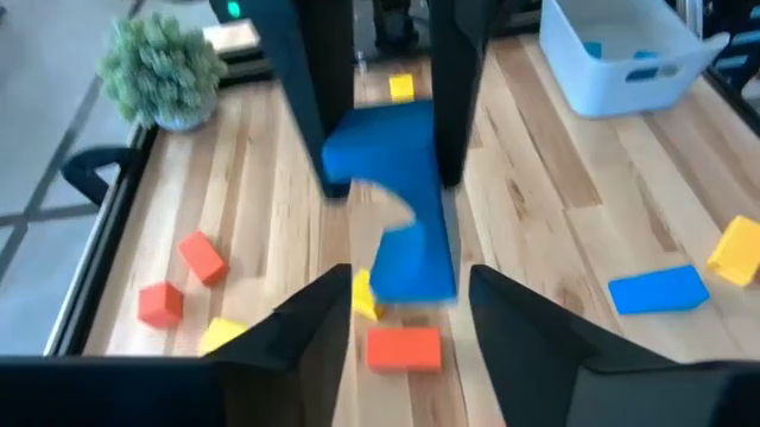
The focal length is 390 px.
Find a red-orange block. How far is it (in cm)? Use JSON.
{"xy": [401, 348], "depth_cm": 31.3}
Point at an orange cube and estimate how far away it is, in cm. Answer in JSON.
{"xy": [159, 304], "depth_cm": 36.7}
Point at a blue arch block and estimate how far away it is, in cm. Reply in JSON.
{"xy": [378, 150], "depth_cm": 9.9}
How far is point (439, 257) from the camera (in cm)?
11.6
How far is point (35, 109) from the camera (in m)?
2.205
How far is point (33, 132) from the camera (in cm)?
209.2
